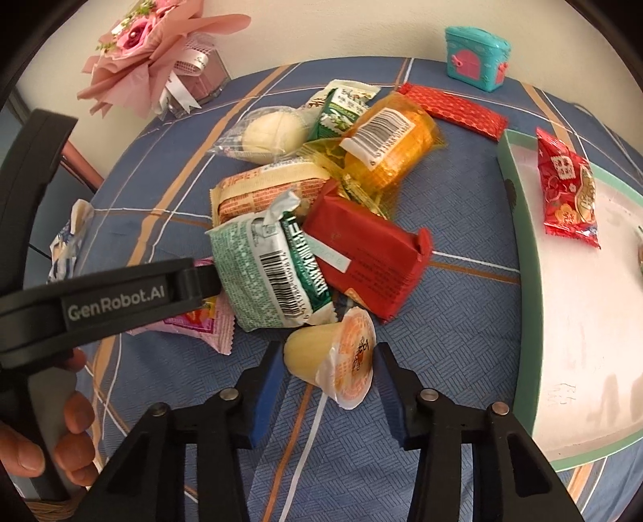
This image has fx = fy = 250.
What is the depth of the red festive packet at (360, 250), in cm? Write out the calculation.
True span ≈ 6.4 cm
Opposite edges: (305, 221), (418, 281)
Span in the image = √((418 - 305)² + (281 - 221)²) = 128 px
Distance = focal length × true span / span in the image = 250 × 6.4 / 128 = 12.5 cm
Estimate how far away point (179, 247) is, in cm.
19.3
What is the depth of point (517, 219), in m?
0.12
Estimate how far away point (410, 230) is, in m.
0.15
